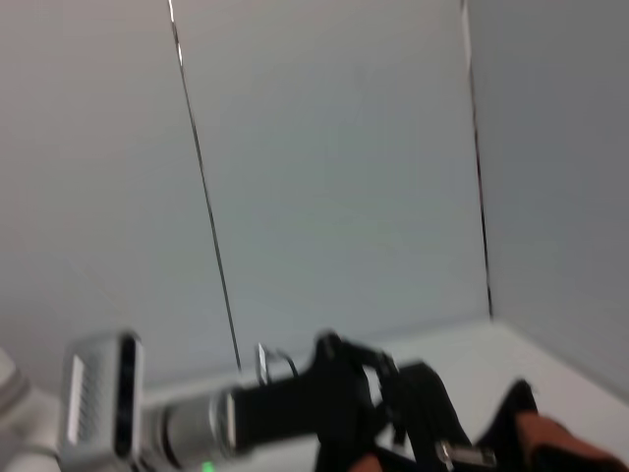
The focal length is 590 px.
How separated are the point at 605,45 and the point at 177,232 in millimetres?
567

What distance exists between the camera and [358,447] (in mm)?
417

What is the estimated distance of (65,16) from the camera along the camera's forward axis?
0.754 metres

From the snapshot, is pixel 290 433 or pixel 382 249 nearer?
pixel 290 433

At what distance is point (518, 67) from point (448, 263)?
298 mm

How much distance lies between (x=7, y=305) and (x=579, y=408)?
733 millimetres

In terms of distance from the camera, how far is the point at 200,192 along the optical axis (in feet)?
2.690

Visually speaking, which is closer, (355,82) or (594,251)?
(594,251)

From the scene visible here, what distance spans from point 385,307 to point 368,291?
0.126 ft

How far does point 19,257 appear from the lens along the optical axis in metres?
0.790

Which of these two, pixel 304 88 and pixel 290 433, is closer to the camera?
pixel 290 433

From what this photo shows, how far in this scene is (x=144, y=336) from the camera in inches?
33.10

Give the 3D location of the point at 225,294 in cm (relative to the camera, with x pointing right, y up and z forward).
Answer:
(-13.7, -8.2, 85.2)

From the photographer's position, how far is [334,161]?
2.783ft

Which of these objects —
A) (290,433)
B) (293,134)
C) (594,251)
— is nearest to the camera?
(290,433)

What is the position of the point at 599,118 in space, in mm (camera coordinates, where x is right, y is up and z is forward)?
(304, 130, 657)

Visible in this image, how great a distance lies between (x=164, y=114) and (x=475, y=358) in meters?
0.556

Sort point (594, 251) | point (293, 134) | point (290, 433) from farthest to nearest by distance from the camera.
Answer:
1. point (293, 134)
2. point (594, 251)
3. point (290, 433)

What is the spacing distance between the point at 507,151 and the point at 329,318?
0.347m

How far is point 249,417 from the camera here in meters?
0.427

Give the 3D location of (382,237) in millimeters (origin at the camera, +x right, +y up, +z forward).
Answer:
(92, 0, 881)

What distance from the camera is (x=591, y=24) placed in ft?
2.110

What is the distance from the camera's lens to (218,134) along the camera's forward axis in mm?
811
